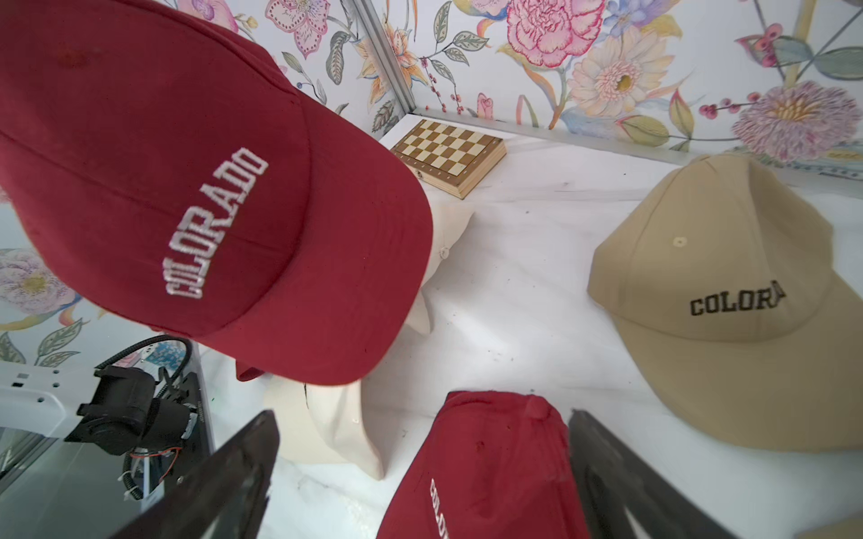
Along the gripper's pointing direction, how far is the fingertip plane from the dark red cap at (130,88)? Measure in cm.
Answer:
5.2
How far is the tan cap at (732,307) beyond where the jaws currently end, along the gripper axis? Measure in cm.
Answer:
14.1
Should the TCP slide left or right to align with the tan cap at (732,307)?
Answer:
right
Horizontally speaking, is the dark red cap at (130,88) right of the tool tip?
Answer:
no
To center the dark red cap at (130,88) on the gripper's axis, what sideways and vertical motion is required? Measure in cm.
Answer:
left 10.0; up 9.0
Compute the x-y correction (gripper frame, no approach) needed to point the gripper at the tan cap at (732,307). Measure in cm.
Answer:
right 25.0; down 5.4
